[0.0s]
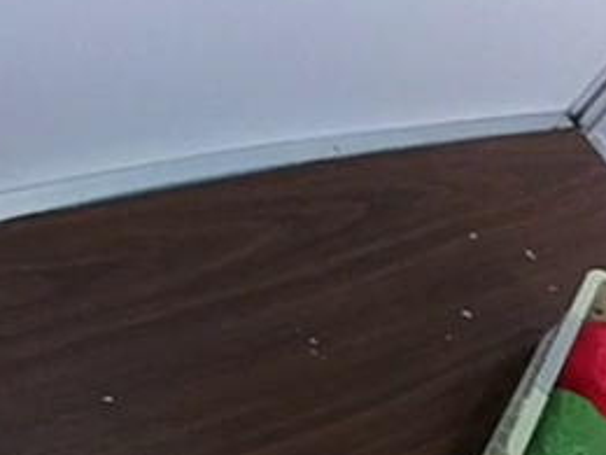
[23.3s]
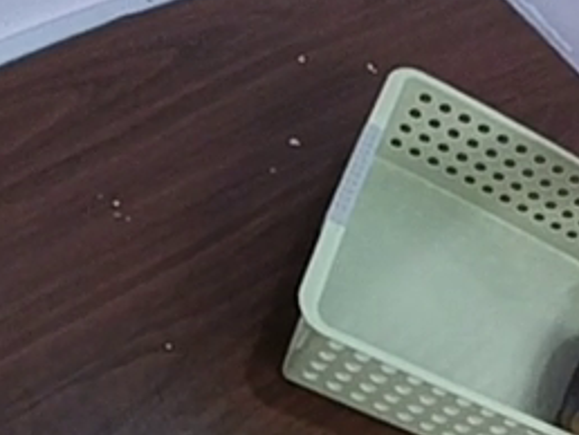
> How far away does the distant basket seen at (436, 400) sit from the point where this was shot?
approx. 382 millimeters
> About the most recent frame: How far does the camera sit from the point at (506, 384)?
approx. 470 millimeters
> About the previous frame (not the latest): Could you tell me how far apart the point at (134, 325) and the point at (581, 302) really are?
approx. 295 millimeters
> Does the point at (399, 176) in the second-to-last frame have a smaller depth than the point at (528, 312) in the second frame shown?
no
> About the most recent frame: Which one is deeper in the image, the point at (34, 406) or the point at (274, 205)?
the point at (274, 205)
